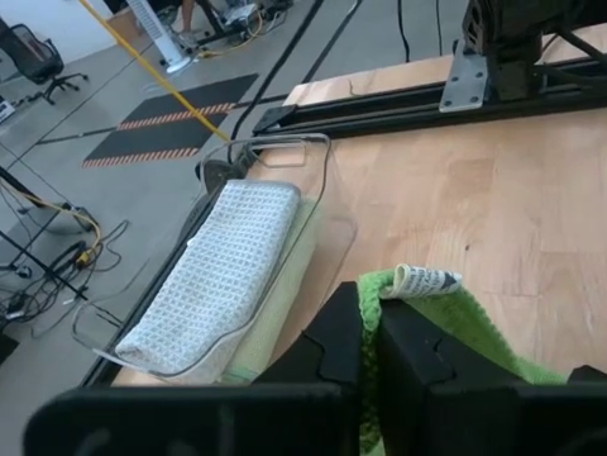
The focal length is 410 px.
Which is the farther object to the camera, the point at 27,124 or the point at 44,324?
the point at 27,124

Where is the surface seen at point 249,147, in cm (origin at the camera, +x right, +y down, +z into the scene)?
(-8.2, -12.4, 63.8)

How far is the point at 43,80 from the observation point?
518.5 cm

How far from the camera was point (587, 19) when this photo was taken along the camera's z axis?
1.750 feet

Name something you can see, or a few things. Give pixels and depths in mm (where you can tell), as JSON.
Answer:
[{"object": "white tag", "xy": [425, 279]}, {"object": "bin", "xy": [221, 271], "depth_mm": 363}]

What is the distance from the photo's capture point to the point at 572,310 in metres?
0.289

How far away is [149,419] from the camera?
0.036 meters

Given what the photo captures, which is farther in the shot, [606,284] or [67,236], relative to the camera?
[67,236]

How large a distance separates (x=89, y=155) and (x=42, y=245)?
109.0cm

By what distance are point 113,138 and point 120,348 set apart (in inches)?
146.59

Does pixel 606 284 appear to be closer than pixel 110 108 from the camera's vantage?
Yes

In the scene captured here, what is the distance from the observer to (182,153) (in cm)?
281.4

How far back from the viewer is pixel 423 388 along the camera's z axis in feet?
0.194

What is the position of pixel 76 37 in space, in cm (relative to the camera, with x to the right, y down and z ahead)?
(-288.4, -242.4, 533.9)

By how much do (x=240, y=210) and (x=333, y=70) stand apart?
2.584 meters

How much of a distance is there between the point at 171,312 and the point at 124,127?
3790 mm

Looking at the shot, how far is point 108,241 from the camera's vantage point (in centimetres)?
244.7

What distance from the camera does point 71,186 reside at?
3258 mm
